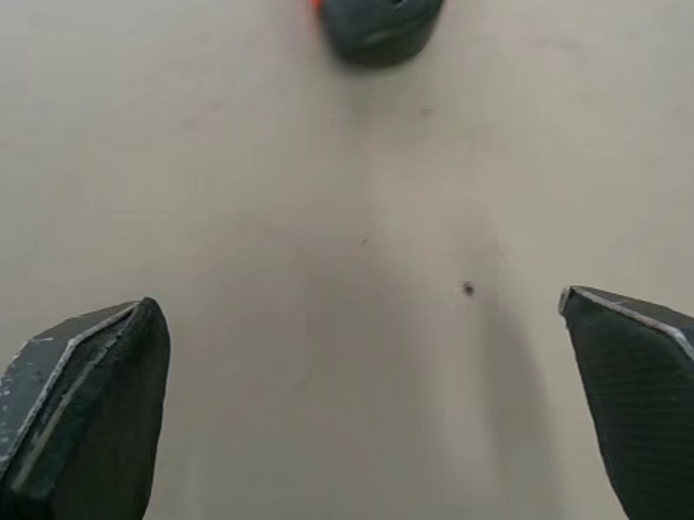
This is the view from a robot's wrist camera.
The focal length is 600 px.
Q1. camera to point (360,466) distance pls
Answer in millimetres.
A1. Point (360,466) appears at a camera distance of 114 millimeters.

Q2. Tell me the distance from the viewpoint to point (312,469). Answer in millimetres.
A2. Point (312,469) has a depth from the camera of 112 millimeters.

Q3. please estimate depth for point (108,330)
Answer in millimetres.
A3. Measured from the camera, point (108,330) is 76 millimeters away.

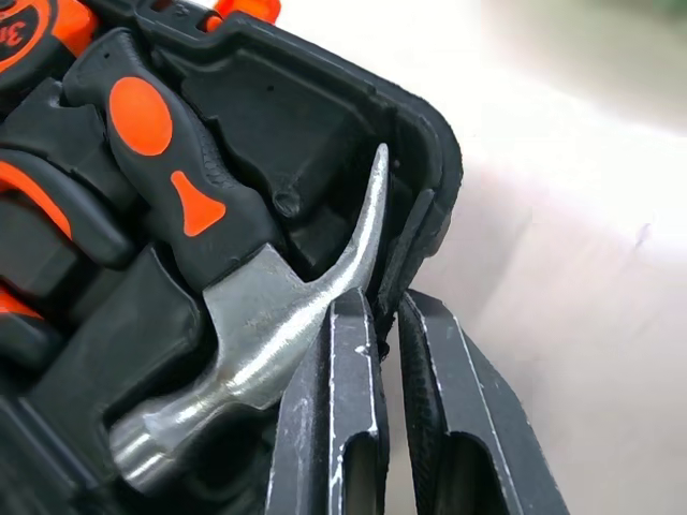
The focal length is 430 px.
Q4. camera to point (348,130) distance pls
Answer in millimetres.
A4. Point (348,130) appears at a camera distance of 112 millimeters.

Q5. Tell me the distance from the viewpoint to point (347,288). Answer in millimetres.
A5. Point (347,288) has a depth from the camera of 97 millimeters.

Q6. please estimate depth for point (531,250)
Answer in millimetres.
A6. Measured from the camera, point (531,250) is 123 millimeters away.

